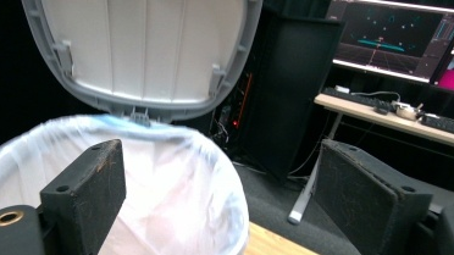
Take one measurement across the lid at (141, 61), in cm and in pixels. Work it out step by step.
Real size ≈ 19.1 cm
Opposite edges: (45, 61), (244, 61)
Apparent size = 244 - 45 = 199 px
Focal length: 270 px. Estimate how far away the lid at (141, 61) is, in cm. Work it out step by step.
Depth = focal length * real size / apparent size = 270 * 19.1 / 199 = 25.9 cm
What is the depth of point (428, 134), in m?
1.120
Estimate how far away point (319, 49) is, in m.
1.375
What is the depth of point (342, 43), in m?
1.483
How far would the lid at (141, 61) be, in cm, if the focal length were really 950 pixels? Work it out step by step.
Depth = focal length * real size / apparent size = 950 * 19.1 / 199 = 91.2 cm
